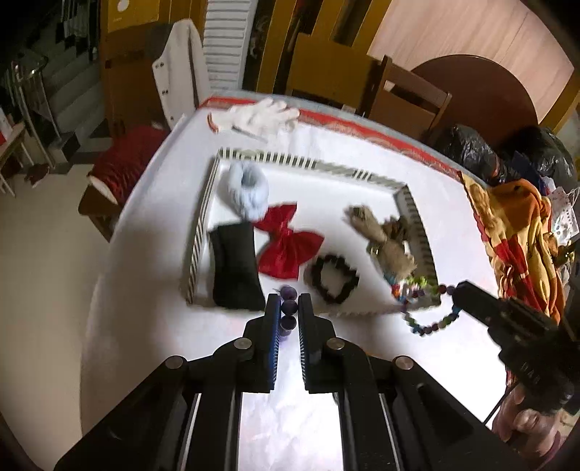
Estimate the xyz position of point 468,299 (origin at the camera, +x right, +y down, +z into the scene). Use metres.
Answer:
(0.139, 0.044, 0.129)

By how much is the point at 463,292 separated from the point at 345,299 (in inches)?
6.15

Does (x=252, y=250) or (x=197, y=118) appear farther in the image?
(x=197, y=118)

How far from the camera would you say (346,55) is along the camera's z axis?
63.9 centimetres

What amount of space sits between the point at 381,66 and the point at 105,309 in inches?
42.23

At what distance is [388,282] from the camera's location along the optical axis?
0.30 metres

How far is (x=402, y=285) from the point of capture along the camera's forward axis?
0.990 feet

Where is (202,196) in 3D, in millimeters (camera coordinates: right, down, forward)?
(-126, -66, 294)

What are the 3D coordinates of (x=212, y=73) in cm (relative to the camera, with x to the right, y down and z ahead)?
(-35.8, -77.9, 75.1)

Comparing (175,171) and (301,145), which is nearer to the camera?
(175,171)

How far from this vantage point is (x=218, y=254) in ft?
0.78

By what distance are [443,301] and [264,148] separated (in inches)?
16.34

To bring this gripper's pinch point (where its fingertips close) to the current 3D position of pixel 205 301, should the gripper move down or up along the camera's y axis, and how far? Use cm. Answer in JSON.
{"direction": "down", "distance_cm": 3.0}

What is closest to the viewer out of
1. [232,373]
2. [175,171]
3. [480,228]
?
[232,373]

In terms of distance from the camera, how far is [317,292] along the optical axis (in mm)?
267

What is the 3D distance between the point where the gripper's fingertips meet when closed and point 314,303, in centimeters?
13.7

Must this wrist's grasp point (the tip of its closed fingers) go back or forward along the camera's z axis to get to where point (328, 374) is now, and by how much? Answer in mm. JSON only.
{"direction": "back", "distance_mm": 63}

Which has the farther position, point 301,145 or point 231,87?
point 231,87

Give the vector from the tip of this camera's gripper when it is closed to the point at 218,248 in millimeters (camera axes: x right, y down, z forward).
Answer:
(-80, -29, 110)

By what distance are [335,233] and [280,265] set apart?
10.4 cm

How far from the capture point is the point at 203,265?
250 millimetres

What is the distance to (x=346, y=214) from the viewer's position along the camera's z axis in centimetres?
33.6

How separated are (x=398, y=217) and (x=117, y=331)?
45.9cm

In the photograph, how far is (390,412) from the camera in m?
0.05

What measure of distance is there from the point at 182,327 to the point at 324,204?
25.9cm

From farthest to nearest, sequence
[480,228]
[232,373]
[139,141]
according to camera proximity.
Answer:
1. [139,141]
2. [480,228]
3. [232,373]

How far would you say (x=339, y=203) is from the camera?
1.123 feet
